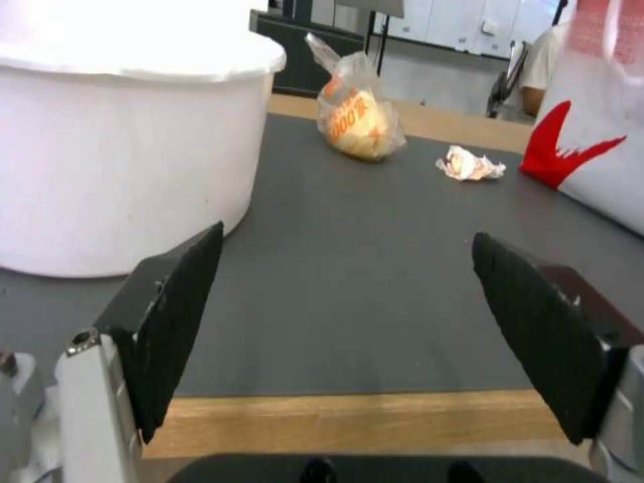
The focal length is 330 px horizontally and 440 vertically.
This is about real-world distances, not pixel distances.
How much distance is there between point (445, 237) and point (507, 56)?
3.234m

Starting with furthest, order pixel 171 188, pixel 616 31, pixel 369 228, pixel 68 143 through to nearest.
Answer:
pixel 616 31 → pixel 369 228 → pixel 171 188 → pixel 68 143

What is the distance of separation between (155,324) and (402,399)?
0.122m

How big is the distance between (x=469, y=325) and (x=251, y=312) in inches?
5.35

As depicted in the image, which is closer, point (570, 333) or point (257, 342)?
point (570, 333)

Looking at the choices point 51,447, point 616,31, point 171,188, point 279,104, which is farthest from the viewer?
point 279,104

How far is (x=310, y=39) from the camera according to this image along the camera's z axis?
365mm

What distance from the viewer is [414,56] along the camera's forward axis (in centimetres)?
288.0

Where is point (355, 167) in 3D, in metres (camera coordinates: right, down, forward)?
(0.038, -0.065, 0.370)

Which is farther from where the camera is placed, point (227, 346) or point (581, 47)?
point (581, 47)

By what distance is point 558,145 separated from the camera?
0.440 metres

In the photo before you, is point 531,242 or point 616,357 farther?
point 531,242

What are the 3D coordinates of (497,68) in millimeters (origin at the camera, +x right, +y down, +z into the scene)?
(1647, -1232, 3027)

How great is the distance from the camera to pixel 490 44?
279.5 cm

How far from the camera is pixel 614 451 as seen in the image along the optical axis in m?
0.075

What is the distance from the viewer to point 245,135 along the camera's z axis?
196 mm

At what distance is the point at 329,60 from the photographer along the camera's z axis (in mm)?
394

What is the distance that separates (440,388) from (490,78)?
349.3 centimetres

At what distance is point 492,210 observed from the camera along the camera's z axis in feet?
1.139

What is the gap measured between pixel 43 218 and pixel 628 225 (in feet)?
1.763

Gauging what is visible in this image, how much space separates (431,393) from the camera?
166mm

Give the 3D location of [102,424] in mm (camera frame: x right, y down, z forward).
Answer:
(-41, 26, 60)

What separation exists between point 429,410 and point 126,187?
0.171m
